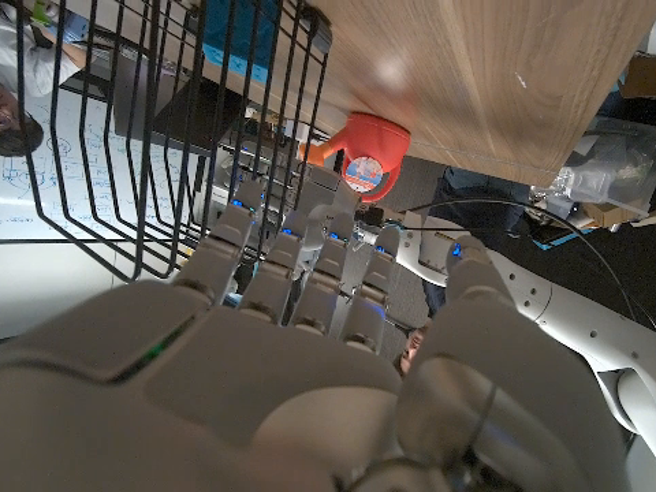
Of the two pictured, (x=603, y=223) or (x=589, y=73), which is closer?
(x=589, y=73)

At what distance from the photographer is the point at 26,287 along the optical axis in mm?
1970

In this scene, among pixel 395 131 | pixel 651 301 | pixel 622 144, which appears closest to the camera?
pixel 395 131

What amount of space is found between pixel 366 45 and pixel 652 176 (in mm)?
1279

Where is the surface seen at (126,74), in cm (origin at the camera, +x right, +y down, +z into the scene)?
(-53.6, -42.7, 90.5)

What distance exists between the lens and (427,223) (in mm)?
331

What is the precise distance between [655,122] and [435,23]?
1.34m

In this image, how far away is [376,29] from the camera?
258mm

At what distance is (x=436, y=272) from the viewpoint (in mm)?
327

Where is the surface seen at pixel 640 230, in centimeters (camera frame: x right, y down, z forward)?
(147.9, -6.9, 126.4)

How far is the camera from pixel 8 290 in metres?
1.92

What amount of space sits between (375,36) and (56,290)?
8.207 ft

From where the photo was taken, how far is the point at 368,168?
1.805ft

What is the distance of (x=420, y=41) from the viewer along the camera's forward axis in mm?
252

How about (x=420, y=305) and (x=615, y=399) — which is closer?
(x=615, y=399)

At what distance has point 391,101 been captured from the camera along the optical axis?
1.405ft

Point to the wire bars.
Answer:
(111, 163)

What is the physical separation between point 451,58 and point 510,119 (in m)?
0.14
